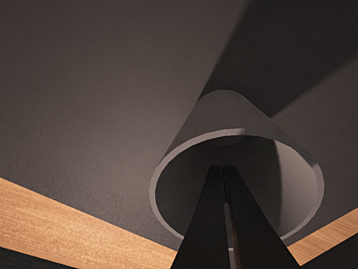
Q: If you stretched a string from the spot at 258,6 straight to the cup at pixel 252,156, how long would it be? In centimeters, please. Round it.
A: 12 cm.
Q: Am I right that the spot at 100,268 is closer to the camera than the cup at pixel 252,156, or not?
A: No.
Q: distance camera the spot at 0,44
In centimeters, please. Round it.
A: 18 cm.
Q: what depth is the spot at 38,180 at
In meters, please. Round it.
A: 0.26 m.
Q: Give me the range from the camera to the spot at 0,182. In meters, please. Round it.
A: 0.27 m.
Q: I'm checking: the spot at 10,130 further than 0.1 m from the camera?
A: Yes.
